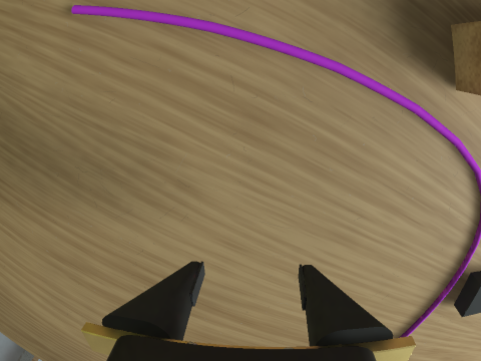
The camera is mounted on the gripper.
**In the gripper's own frame, what is the left/right and up/down move toward point <274, 321>, in inches?**
right by 0.5 inches; down by 4.1 inches

**Relative to my gripper, is point <30, 221> on the left or the right?**
left

**What's the remaining forward stroke to point <327, 181>, in inches?**
2.0 inches

